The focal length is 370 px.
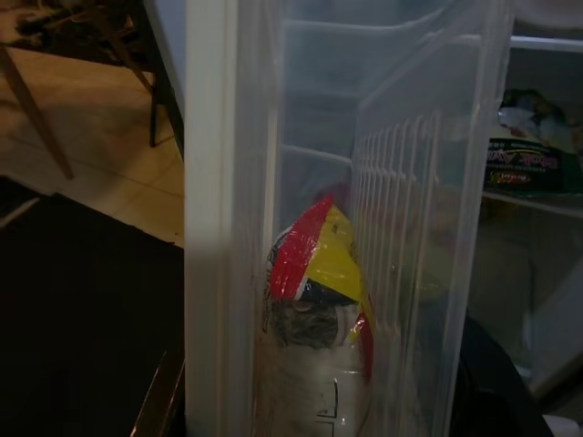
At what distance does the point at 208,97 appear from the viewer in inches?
2.41

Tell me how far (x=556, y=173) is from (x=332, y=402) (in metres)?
0.478

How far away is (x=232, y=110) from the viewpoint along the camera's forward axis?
0.063 m

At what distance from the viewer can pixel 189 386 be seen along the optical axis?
0.065 m

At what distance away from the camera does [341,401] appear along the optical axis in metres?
0.078

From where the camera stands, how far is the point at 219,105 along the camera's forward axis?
62 millimetres

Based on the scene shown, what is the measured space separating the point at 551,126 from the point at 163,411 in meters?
0.577

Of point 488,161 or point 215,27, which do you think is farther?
point 488,161

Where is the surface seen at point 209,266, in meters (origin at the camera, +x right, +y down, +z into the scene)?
(-0.015, 0.009, 0.066)

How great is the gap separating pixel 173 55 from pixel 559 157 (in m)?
0.461

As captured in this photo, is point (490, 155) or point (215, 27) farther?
point (490, 155)

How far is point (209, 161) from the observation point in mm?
63

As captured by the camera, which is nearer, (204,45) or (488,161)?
(204,45)

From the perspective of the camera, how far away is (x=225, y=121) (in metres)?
0.063

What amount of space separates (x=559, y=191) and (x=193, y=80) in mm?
482

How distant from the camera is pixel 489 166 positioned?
18.33 inches

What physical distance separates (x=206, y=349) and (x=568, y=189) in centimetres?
48.5

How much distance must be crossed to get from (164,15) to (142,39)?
3.2 cm

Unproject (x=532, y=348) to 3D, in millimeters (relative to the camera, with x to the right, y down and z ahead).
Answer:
(364, 206, 560)

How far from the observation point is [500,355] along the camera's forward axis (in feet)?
0.230

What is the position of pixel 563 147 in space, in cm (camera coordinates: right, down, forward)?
(34.1, -8.3, 46.6)
